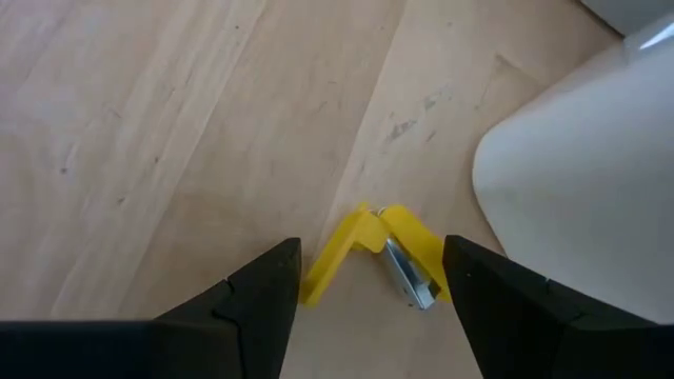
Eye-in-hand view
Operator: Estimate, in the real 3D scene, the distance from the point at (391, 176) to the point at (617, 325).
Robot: About 8.1 cm
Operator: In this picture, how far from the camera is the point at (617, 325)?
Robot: About 5.4 cm
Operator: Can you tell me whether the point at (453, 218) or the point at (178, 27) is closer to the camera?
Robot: The point at (178, 27)
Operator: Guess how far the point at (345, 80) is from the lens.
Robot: About 12.2 cm
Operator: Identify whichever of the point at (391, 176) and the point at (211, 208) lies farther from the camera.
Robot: The point at (391, 176)
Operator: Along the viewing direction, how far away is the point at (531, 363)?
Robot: About 6.5 cm
